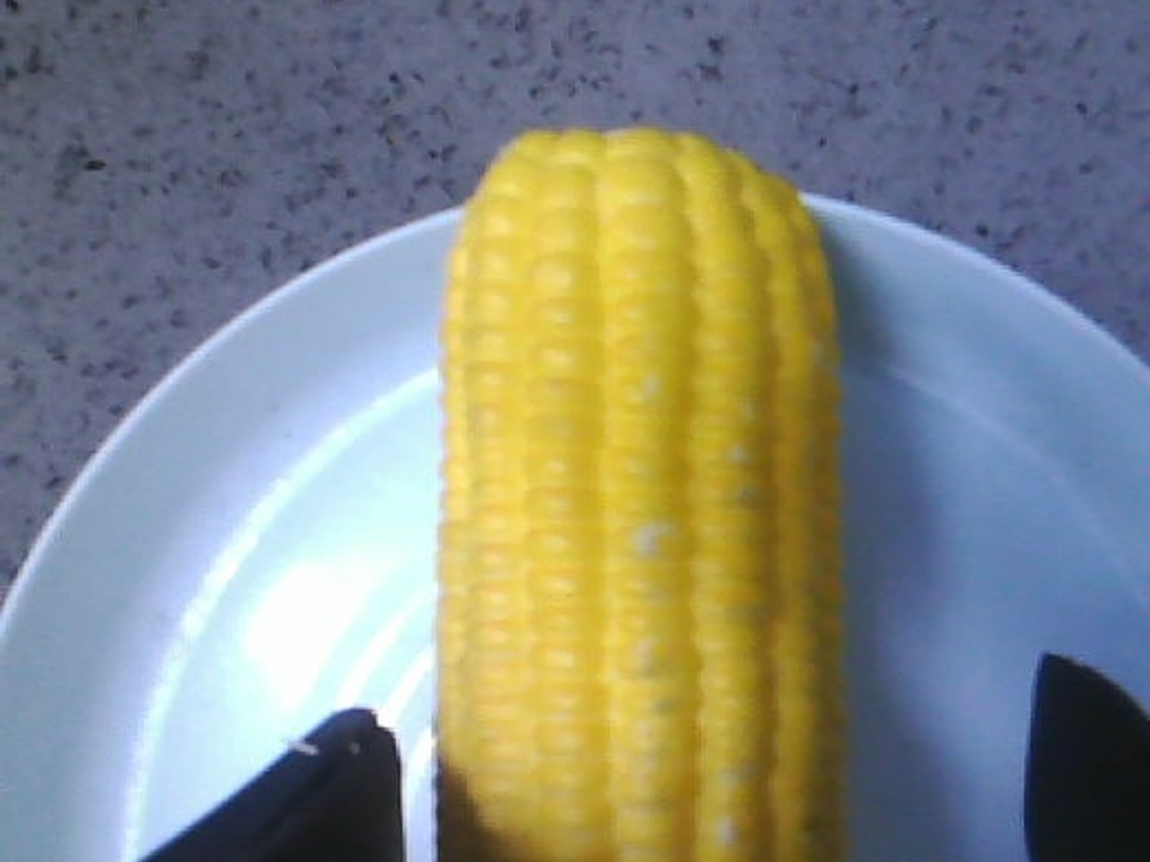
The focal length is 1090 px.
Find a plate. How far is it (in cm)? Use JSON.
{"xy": [224, 586], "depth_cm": 16.3}
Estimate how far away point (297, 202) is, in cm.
17.8
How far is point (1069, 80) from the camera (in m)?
0.171
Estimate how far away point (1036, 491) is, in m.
0.157
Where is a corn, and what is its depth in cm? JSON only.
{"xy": [642, 849], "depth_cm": 11.0}
